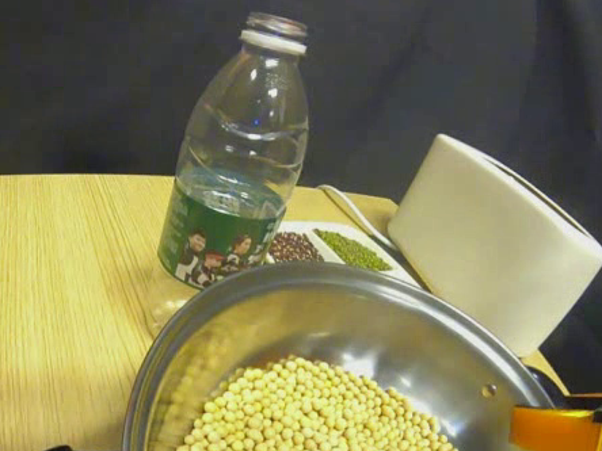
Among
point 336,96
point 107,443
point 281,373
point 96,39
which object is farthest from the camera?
point 336,96

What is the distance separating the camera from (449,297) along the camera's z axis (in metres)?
0.427

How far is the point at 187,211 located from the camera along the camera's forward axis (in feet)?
0.798

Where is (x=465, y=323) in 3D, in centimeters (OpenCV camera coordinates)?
(11.2, 6.1, 26.4)

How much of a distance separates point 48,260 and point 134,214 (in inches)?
4.41

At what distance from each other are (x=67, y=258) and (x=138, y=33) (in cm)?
26.8

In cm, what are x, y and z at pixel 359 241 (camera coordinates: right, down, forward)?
(6.7, 1.8, 48.7)

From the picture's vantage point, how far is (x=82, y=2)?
332 millimetres

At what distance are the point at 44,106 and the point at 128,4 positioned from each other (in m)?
0.151

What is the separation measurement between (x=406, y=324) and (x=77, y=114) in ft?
1.237

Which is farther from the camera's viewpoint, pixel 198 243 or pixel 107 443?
pixel 198 243

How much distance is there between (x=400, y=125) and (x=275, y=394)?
19.35 inches

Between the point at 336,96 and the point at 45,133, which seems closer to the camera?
the point at 45,133

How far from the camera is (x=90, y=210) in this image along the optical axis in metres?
0.357

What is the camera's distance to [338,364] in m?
0.259

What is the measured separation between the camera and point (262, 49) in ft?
0.698

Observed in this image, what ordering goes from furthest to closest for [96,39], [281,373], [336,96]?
[336,96]
[96,39]
[281,373]

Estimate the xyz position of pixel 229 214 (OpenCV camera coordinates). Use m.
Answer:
(-0.039, -0.007, 0.242)

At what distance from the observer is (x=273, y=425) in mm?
200

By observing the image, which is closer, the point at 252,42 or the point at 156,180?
the point at 252,42

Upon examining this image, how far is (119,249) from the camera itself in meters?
0.320

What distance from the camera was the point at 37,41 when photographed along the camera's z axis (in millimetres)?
334

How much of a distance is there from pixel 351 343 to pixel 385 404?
0.048m
